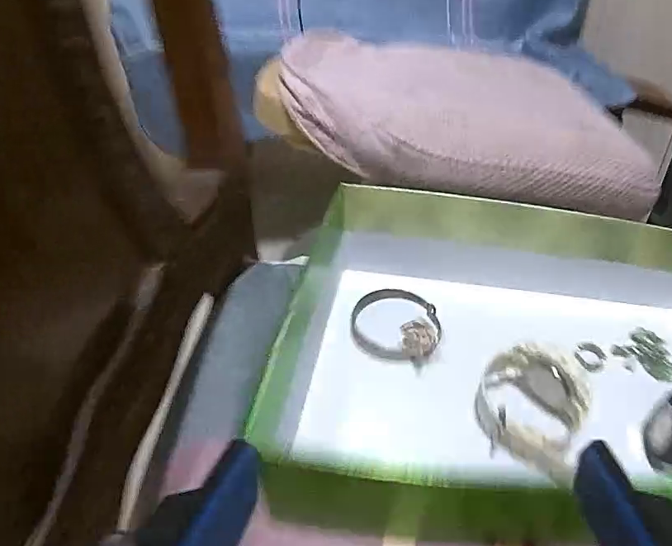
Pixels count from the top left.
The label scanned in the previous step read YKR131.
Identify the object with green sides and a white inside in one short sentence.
It is a shallow open box.
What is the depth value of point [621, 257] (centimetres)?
around 31.4cm
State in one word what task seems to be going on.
Sorting
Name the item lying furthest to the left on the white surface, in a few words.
A thin dark ring-shaped band
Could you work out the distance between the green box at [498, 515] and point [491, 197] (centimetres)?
around 26.4cm
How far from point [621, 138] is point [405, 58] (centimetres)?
around 27.2cm
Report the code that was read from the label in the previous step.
The label read YKR131.
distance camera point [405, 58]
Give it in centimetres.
around 57.5cm
